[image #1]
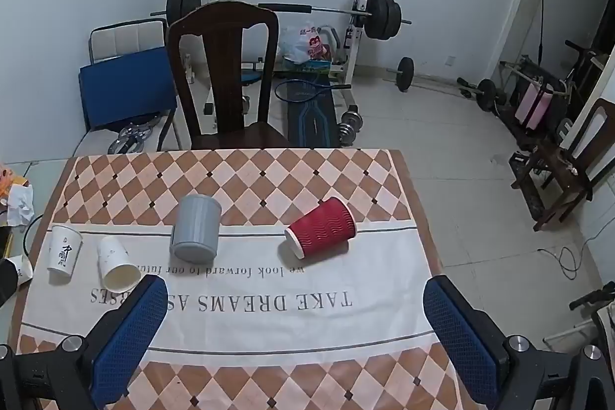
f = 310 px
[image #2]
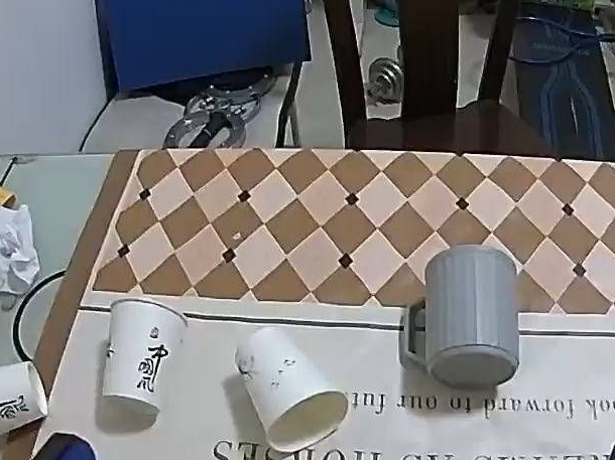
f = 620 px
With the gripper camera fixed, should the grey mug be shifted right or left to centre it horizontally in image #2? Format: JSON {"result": "left"}
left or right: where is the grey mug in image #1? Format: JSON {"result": "left"}
